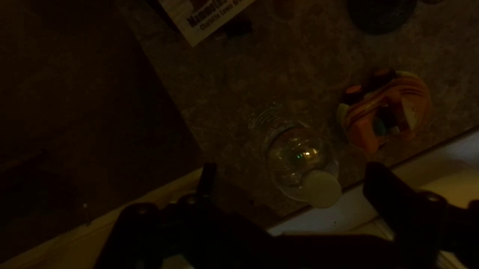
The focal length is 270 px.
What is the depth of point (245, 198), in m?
0.444
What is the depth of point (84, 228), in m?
0.978
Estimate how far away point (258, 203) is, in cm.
44.0
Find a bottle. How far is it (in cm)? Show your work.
Pixel: (296, 153)
Opposite edges: (268, 171), (327, 143)
Apparent size = √((327 - 268)² + (171 - 143)²) = 65 px
True size ≈ 5.8 cm
Distance from the camera = focal length · true size / apparent size = 270 · 5.8 / 65 = 24.1 cm
